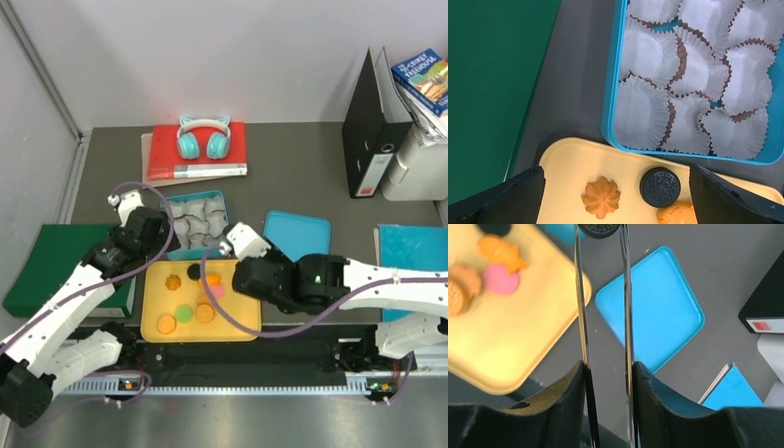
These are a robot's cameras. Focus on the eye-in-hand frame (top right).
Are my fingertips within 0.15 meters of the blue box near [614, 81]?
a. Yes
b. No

a. Yes

